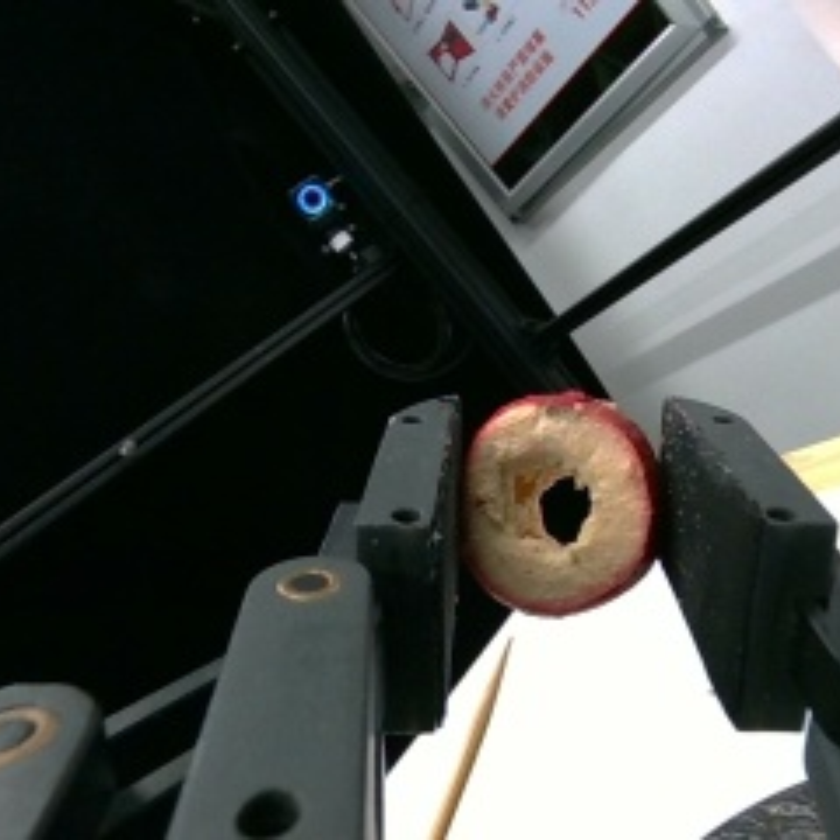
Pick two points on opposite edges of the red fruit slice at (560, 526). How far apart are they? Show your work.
True size ≈ 3.1 cm
Opposite edges: (560, 393), (560, 614)
Size in the image = 614 − 393 = 221 px
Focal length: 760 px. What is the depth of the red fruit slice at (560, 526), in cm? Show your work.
Distance = focal length × true size / size in the image = 760 × 3.1 / 221 = 10.7 cm
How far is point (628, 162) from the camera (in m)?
1.624
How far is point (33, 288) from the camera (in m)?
1.274
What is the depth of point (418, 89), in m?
1.828
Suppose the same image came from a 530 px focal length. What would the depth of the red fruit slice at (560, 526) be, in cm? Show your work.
Distance = focal length × true size / size in the image = 530 × 3.1 / 221 = 7.4 cm
